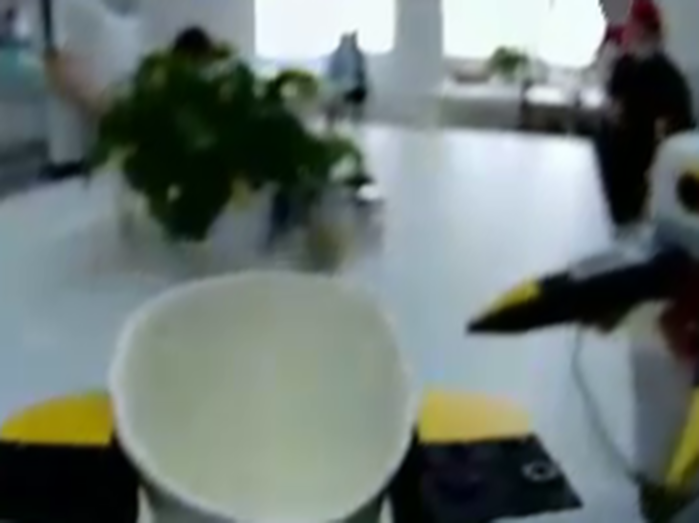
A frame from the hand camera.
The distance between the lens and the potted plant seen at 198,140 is 0.65 m.
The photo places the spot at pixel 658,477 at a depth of 0.39 m.
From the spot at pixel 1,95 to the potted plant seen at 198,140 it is 2.25 m.
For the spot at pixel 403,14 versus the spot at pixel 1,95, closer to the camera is the spot at pixel 1,95.
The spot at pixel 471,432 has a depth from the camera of 0.09 m.
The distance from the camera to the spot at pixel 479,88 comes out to 3.55 m.
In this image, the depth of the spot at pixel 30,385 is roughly 0.48 m.
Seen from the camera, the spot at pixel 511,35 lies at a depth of 4.88 m.
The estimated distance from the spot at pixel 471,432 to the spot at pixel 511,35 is 5.46 m.
